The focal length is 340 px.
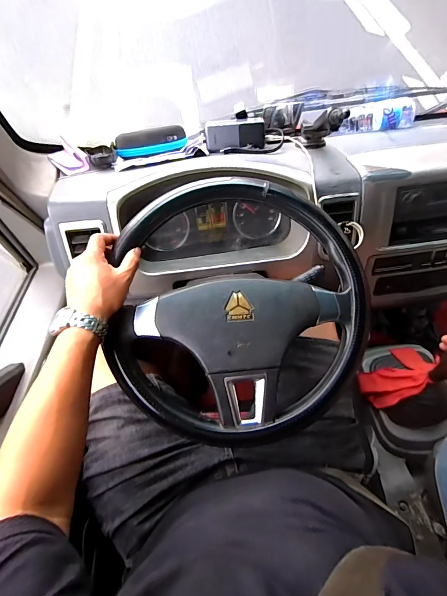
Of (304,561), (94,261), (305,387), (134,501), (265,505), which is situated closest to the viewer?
(304,561)

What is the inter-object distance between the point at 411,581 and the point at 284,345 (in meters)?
0.297

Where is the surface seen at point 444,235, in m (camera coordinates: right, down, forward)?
(0.457, -0.129, 0.704)

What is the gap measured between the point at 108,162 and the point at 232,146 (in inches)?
10.49

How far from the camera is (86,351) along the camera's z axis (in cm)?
43.9

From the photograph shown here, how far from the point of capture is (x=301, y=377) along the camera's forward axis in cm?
61.8

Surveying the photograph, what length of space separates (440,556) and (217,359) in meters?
0.582

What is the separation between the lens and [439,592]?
0.253 m

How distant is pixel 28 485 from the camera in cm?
34.6

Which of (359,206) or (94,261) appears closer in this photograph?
(94,261)

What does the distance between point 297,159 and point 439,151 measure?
0.890 feet

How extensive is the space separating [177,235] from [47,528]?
55.7cm

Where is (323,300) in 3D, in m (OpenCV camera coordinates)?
(0.157, 0.004, 0.533)

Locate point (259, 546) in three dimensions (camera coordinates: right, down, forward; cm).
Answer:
(3.5, 24.3, 32.5)

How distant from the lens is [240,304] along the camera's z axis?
519 mm

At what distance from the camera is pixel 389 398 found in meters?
0.716

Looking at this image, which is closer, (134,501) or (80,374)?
(80,374)

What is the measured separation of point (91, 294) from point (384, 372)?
2.033ft

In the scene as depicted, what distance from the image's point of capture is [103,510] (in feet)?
1.884

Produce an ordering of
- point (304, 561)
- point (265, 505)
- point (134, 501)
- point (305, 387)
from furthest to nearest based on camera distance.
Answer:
point (305, 387)
point (134, 501)
point (265, 505)
point (304, 561)

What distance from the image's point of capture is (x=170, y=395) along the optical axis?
2.148ft

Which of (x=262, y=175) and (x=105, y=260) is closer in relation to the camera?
(x=105, y=260)

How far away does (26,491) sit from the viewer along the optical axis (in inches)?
13.46
